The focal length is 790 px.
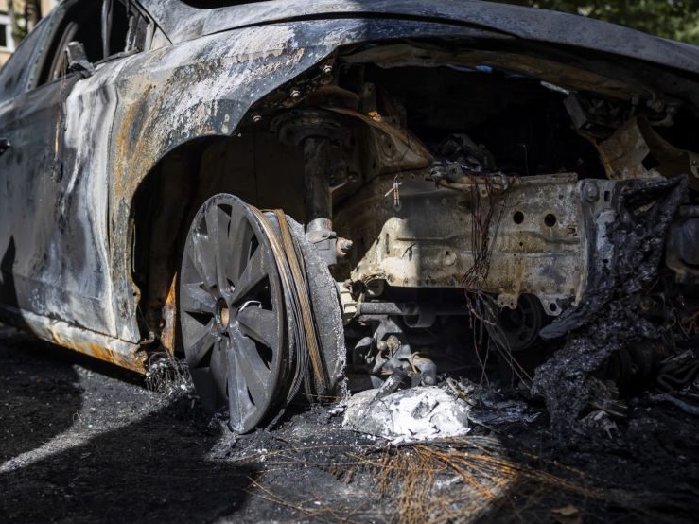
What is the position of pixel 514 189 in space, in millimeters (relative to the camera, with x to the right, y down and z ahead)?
(588, -259, 2869)

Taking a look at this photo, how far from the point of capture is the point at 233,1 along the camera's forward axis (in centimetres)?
416

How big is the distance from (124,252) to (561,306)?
1676 millimetres

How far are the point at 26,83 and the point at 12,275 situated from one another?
1.14 m

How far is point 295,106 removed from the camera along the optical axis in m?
2.78

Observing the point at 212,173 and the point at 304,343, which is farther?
the point at 212,173

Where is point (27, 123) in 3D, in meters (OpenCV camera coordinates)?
(-1.65, -0.71, 3.97)

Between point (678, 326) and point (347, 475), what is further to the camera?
point (678, 326)

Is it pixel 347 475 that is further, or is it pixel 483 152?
pixel 483 152

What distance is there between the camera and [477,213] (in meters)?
2.95

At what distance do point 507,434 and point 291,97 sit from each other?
4.41 feet

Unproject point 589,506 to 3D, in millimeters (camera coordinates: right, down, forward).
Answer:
(616, 629, 2065)

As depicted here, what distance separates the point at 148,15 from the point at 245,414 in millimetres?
1795

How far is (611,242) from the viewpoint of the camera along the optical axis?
2562mm

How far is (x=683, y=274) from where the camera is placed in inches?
98.8

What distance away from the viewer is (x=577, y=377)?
262 cm

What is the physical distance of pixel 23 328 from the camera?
4.26 meters

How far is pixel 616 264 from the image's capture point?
8.35 feet

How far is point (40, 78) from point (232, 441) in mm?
2631

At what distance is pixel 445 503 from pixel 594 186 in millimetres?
1153

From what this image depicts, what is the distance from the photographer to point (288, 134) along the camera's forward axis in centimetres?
293
